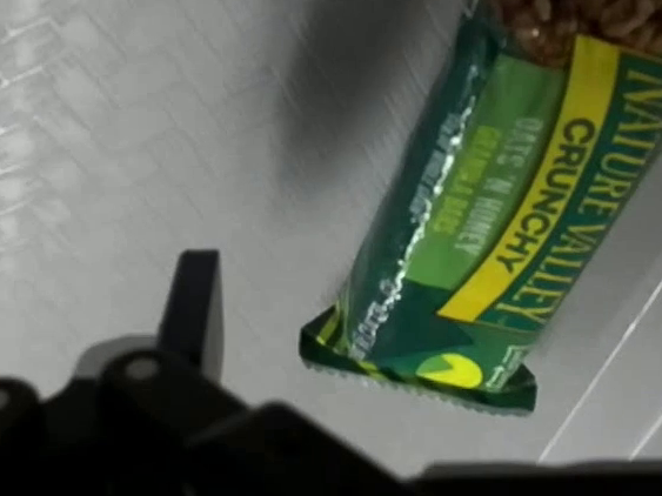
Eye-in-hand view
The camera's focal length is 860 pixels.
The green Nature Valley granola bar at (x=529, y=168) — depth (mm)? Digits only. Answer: 158
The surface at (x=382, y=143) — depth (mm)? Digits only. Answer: 182
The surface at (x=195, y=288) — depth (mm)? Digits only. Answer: 139
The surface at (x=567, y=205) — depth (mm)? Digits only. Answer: 162
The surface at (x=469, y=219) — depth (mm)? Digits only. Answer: 165
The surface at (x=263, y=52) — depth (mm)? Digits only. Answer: 168
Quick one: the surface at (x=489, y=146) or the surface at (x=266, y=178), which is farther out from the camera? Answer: surface at (x=266, y=178)
